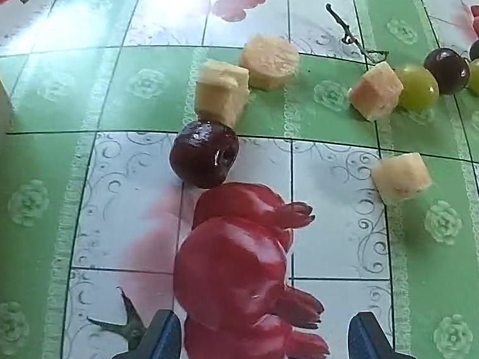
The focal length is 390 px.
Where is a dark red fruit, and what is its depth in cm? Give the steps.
Location: (206, 148)
Edges: (188, 183), (218, 122)
Size in pixels = √((218 − 188)² + (183 − 122)²) = 68 px
Actual size ≈ 2.9 cm
Distance from the camera = focal length × actual size ÷ size in pixels = 390 × 2.9 ÷ 68 = 16.6 cm
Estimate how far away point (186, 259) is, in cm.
15.9
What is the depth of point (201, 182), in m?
0.159
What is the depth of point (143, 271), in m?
0.155
